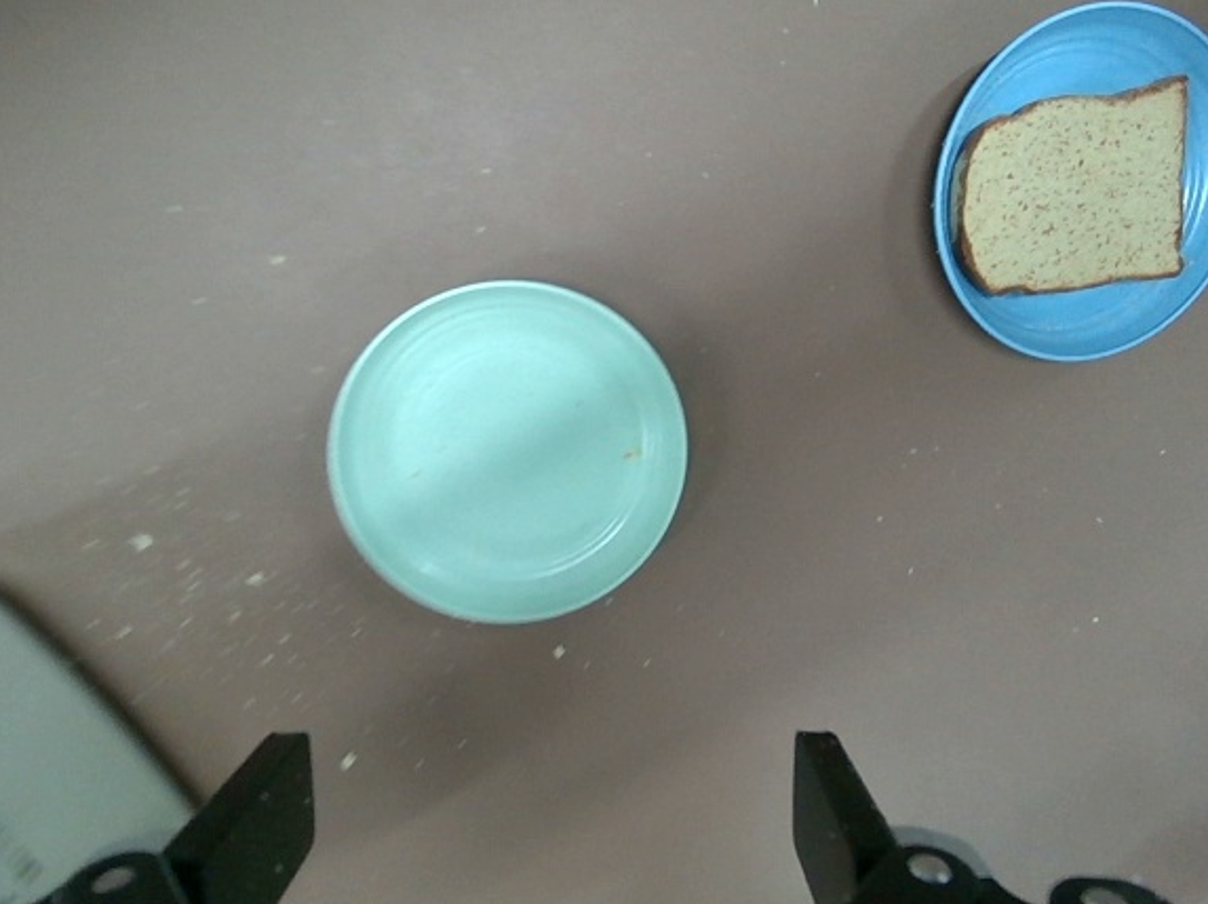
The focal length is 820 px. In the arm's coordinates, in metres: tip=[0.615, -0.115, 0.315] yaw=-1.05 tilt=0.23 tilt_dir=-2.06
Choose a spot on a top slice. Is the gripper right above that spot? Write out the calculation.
Top slice: at (1067, 190)
Going straight down, the gripper lands at: (518, 398)
Offset right in the picture ≈ 0.313 m
Offset up in the picture ≈ 0.108 m
Picture right, in the arm's axes = (cos(yaw), sin(yaw)) = (cos(-1.05), sin(-1.05)) = (0.498, -0.867)
Picture up, in the arm's axes = (-sin(yaw), cos(yaw)) = (0.867, 0.498)
Move = offset right * picture right + offset up * picture up = 0.313 * (0.498, -0.867) + 0.108 * (0.867, 0.498) = (0.250, -0.218) m
Target = tip + move = (0.615, -0.115) + (0.250, -0.218) = (0.865, -0.333) m
Distance to move = sqrt(0.250^2 + (-0.218)^2) = 0.332 m
Lined up (within 0.02 m)? 0.332 >= 0.02, so no
